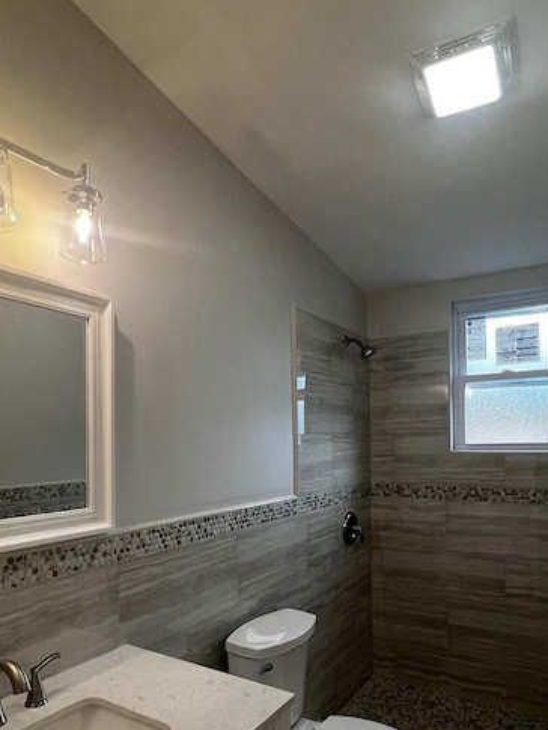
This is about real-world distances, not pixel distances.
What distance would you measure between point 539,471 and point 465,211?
4.54 ft

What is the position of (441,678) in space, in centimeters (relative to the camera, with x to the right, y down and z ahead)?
(96, 180, 260)

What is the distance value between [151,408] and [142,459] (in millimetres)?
155

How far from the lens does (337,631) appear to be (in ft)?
7.74

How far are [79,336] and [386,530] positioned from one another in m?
2.30

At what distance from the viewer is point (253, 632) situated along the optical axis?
156 centimetres

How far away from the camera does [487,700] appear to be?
247 centimetres

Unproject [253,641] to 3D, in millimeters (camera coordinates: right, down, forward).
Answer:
(-69, 934, 1499)

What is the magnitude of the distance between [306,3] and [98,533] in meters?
1.40

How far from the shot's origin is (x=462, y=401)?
2.95m

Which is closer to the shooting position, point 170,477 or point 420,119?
point 170,477

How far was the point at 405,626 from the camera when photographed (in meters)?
2.74

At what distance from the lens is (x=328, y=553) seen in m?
2.34

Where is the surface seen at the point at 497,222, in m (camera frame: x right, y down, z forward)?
(0.96, -0.58, 2.36)

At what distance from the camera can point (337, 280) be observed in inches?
110

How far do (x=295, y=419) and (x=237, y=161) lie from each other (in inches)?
40.8

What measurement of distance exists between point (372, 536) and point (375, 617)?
498 mm

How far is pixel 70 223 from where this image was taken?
4.06 ft

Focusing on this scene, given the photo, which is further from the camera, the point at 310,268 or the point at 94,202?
the point at 310,268

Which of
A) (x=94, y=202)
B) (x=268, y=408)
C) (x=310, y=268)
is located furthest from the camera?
(x=310, y=268)

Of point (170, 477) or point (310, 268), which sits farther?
point (310, 268)

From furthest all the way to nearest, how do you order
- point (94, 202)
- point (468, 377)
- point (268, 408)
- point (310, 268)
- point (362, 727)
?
point (468, 377) → point (310, 268) → point (268, 408) → point (362, 727) → point (94, 202)

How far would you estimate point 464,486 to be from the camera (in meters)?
2.77
